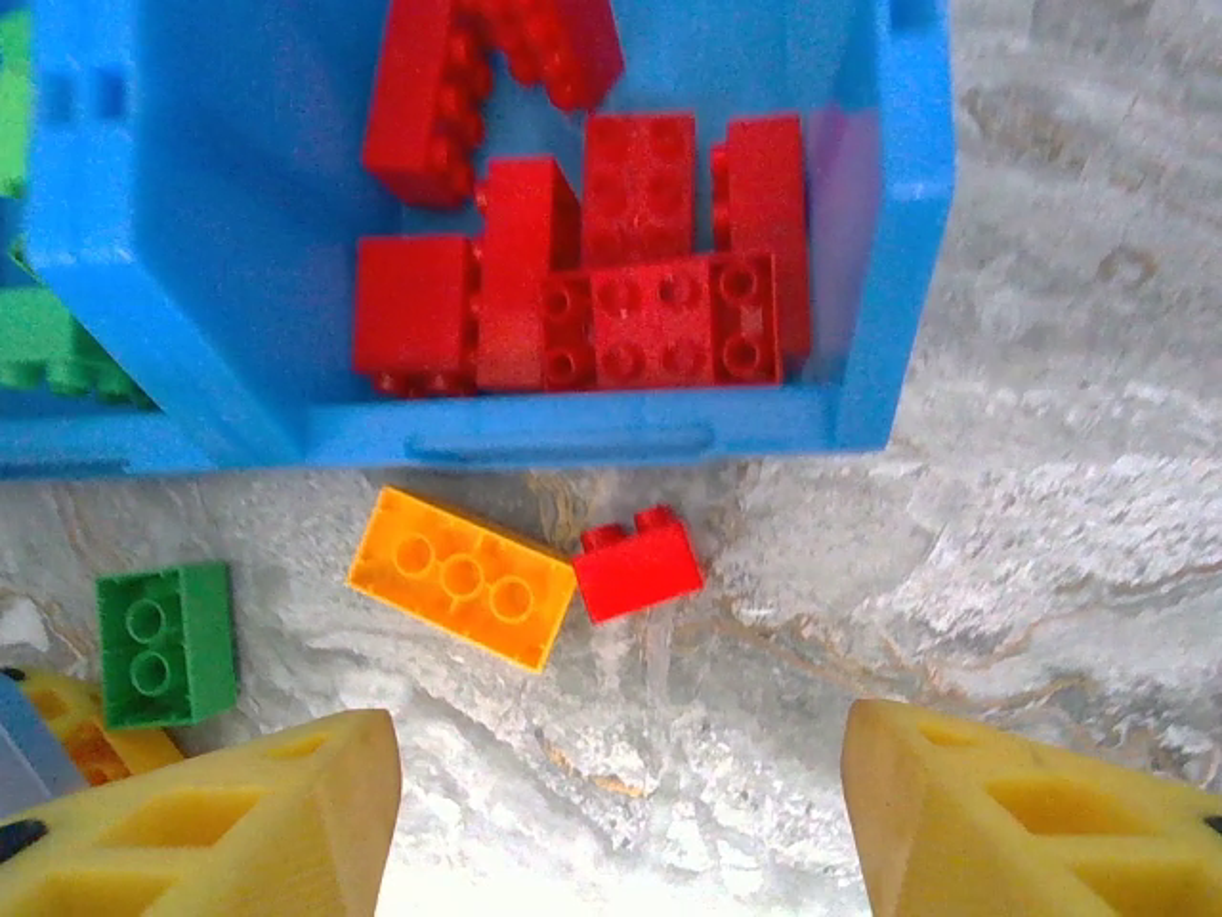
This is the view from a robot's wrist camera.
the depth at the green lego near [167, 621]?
Approx. 22.7 cm
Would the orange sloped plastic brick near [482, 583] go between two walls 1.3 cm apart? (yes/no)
No
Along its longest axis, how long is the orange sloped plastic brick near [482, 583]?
Approx. 6.4 cm
